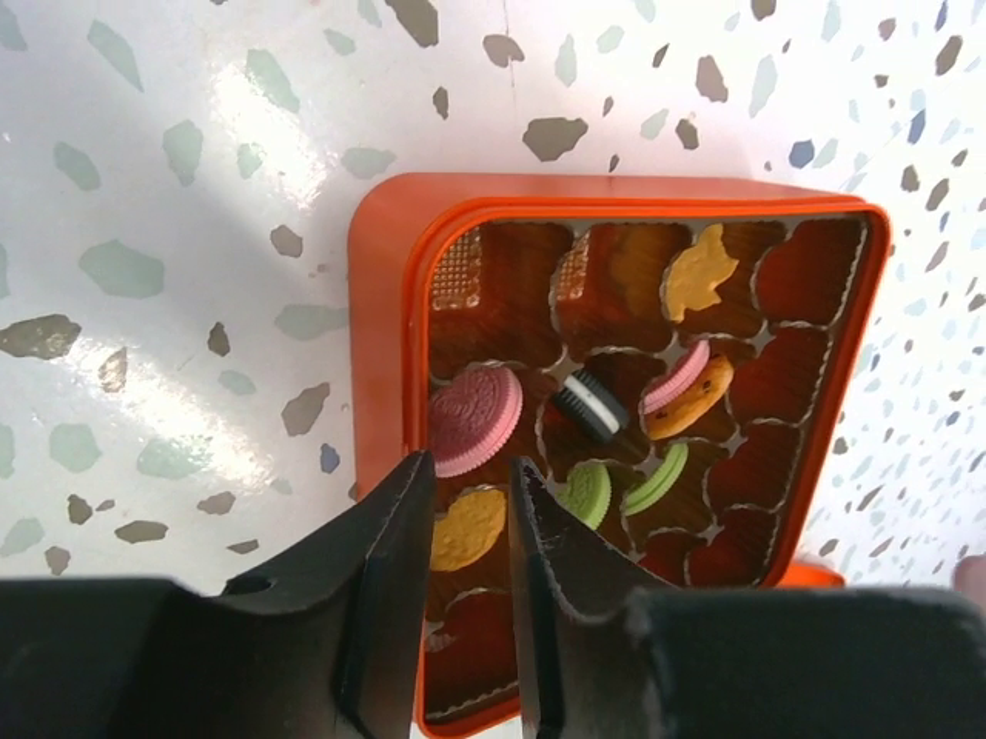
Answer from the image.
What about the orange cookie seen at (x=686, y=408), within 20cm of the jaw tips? yep
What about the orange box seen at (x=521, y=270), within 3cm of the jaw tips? nope
